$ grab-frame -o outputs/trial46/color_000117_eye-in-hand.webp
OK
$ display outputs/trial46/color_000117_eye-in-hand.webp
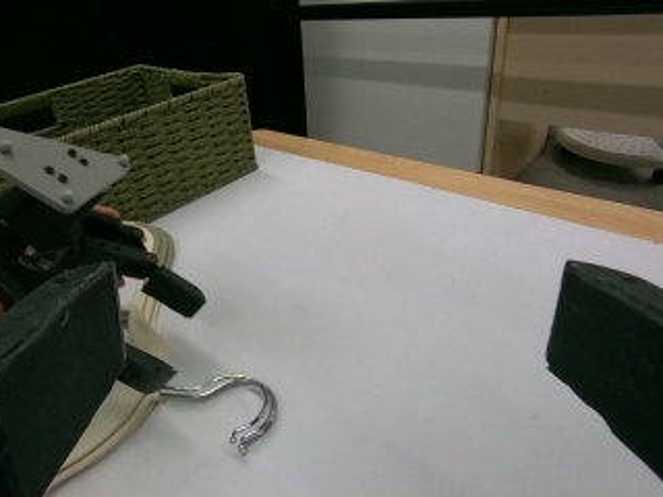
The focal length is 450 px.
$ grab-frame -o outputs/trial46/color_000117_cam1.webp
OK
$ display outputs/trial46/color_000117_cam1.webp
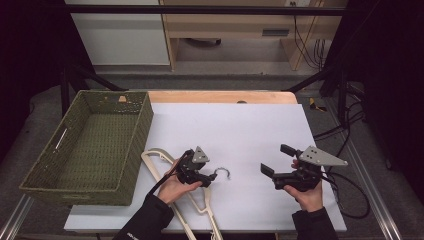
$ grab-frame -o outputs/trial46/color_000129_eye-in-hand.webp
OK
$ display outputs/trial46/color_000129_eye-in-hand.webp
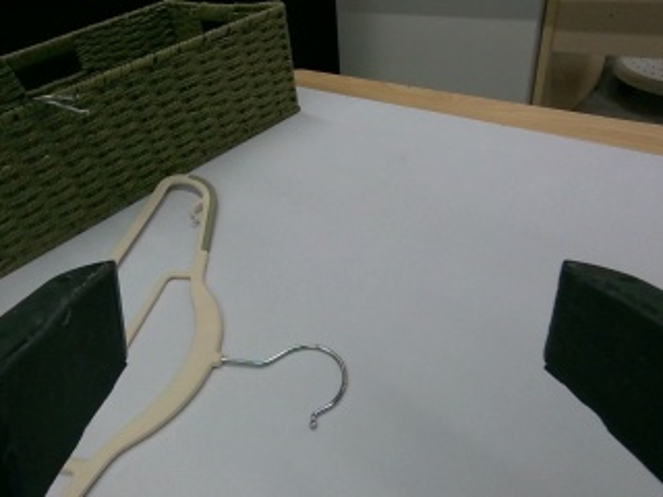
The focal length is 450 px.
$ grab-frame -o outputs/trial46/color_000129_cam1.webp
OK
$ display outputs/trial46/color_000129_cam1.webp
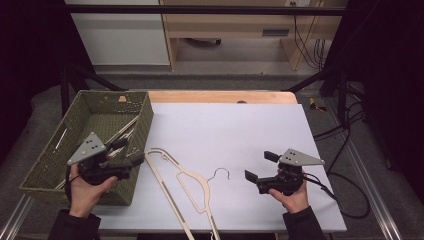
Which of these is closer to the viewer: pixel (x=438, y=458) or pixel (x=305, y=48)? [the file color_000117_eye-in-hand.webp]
pixel (x=438, y=458)
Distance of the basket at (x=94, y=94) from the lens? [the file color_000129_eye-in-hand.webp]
about 14.4 inches
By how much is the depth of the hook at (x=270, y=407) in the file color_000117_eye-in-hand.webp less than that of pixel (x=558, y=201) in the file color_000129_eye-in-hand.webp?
2.8 inches
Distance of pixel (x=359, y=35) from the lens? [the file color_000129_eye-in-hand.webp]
about 65.2 inches
